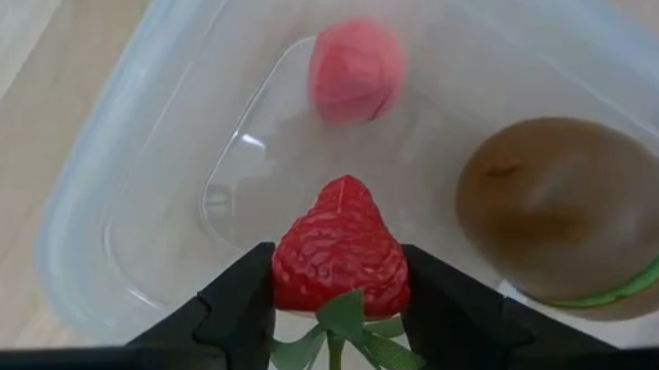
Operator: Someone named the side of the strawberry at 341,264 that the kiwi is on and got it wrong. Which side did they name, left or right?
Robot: left
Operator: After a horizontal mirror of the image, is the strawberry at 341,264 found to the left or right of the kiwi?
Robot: right
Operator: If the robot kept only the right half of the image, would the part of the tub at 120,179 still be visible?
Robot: no
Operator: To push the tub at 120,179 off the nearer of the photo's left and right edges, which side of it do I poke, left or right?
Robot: right
